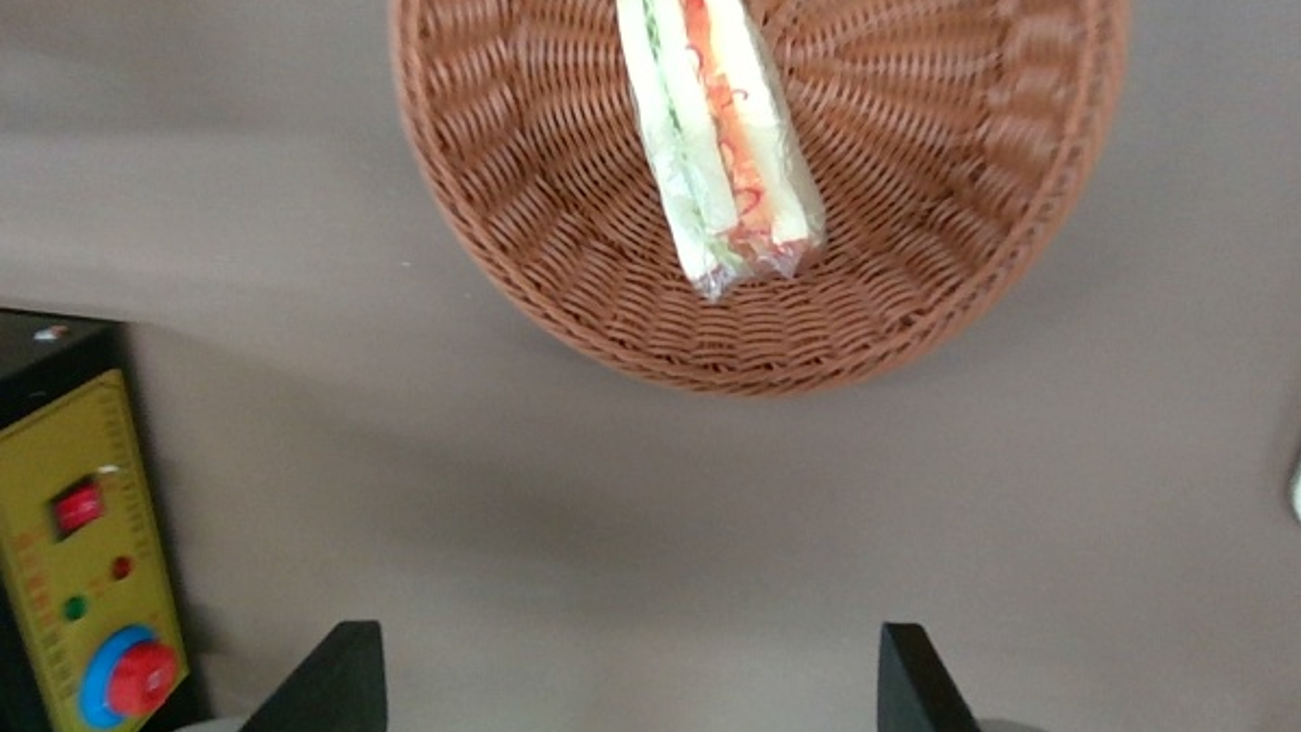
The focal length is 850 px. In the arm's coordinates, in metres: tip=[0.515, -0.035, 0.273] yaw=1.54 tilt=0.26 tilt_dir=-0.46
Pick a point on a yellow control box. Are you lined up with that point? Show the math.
Yellow control box: at (90, 548)
Spot straight below the gripper: (734, 248)
Gap right in the image ≈ -0.352 m
Gap up in the image ≈ -0.161 m
Image right, in the arm's axes = (cos(yaw), sin(yaw)) = (cos(1.54), sin(1.54)) = (0.031, 1.000)
Image up, in the arm's axes = (-sin(yaw), cos(yaw)) = (-1.000, 0.031)
Move = gap right × image right + gap up × image up = -0.352 × (0.031, 1.000) + (-0.161) × (-1.000, 0.031) = (0.150, -0.357) m
Goal = tip + move = (0.515, -0.035) + (0.150, -0.357) = (0.665, -0.392) m
Length of the move = √(0.150² + (-0.357)²) = 0.387 m
Lined up (within 0.02 m)? 0.387 ≥ 0.02, so no
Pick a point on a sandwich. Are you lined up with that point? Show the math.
Sandwich: at (717, 116)
Spot straight below the gripper: (734, 248)
Gap right in the image ≈ 0.000 m
Gap up in the image ≈ 0.075 m
Image right, in the arm's axes = (cos(yaw), sin(yaw)) = (cos(1.54), sin(1.54)) = (0.031, 1.000)
Image up, in the arm's axes = (-sin(yaw), cos(yaw)) = (-1.000, 0.031)
Move = gap right × image right + gap up × image up = 0.000 × (0.031, 1.000) + 0.075 × (-1.000, 0.031) = (-0.075, 0.002) m
Goal = tip + move = (0.515, -0.035) + (-0.075, 0.002) = (0.440, -0.033) m
Length of the move = √((-0.075)² + 0.002²) = 0.075 m
Lined up (within 0.02 m)? 0.075 ≥ 0.02, so no
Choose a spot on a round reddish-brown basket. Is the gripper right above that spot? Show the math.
Round reddish-brown basket: at (502, 246)
Spot straight below the gripper: (734, 248)
Gap right in the image ≈ -0.105 m
Gap up in the image ≈ 0.011 m
Image right, in the arm's axes = (cos(yaw), sin(yaw)) = (cos(1.54), sin(1.54)) = (0.031, 1.000)
Image up, in the arm's axes = (-sin(yaw), cos(yaw)) = (-1.000, 0.031)
Move = gap right × image right + gap up × image up = -0.105 × (0.031, 1.000) + 0.011 × (-1.000, 0.031) = (-0.014, -0.105) m
Goal = tip + move = (0.515, -0.035) + (-0.014, -0.105) = (0.501, -0.140) m
Length of the move = √((-0.014)² + (-0.105)²) = 0.106 m
Lined up (within 0.02 m)? 0.106 ≥ 0.02, so no
